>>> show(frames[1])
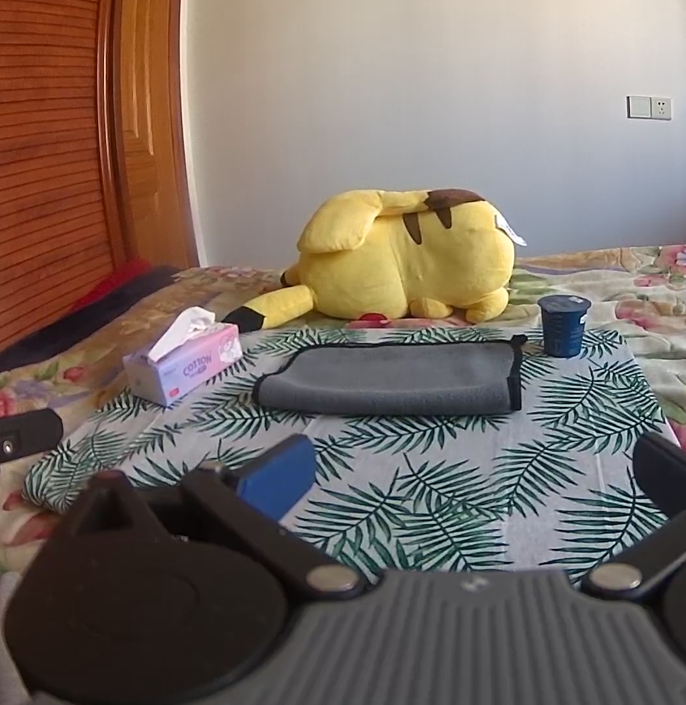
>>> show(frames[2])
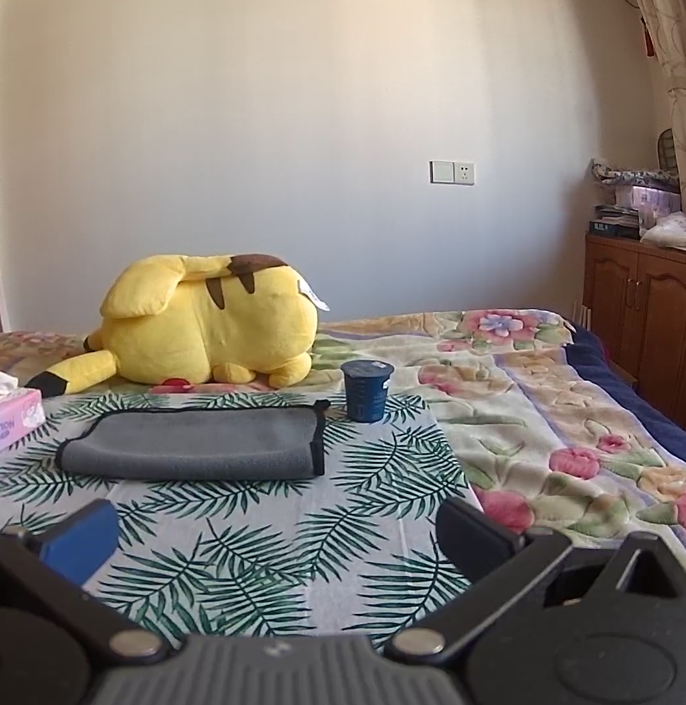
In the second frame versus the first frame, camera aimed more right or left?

right

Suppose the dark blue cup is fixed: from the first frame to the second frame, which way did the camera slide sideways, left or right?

right

